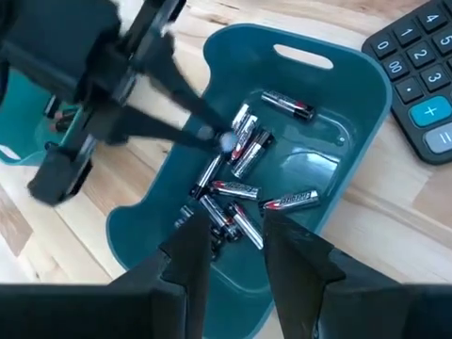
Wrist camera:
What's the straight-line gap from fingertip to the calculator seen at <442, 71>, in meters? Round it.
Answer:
0.21 meters
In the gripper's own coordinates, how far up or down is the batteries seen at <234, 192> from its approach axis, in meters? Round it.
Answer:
down by 0.05 meters
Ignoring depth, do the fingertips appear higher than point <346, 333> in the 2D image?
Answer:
yes
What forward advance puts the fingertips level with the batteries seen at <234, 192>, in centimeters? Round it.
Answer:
15 centimeters
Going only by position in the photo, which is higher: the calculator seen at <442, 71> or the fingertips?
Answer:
the calculator seen at <442, 71>
